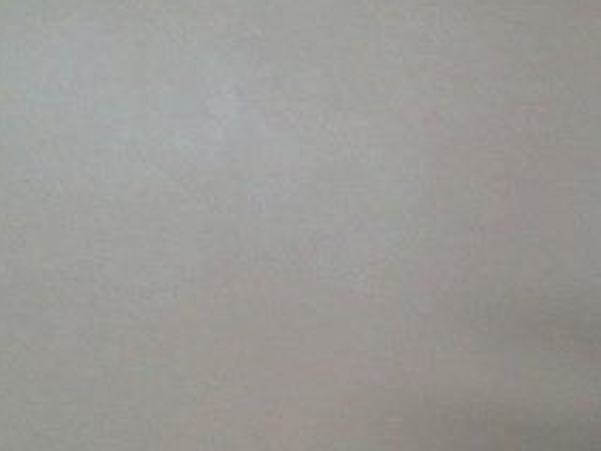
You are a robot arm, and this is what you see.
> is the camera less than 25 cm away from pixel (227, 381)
No
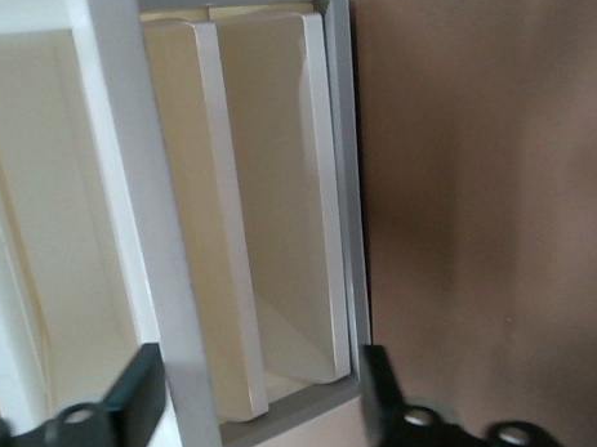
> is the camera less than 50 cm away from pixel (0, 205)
Yes
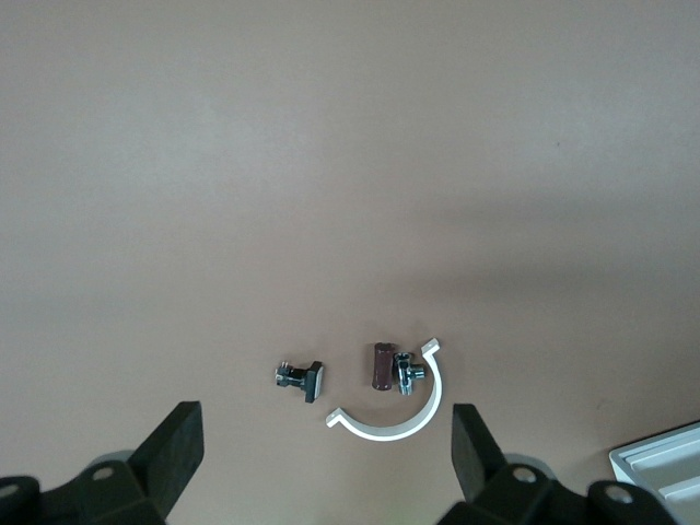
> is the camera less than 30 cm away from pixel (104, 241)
No
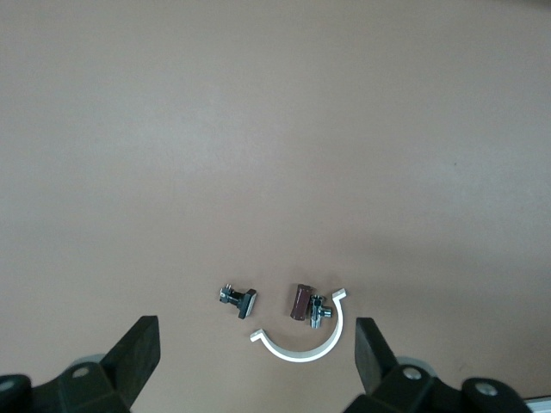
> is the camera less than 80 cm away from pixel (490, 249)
Yes
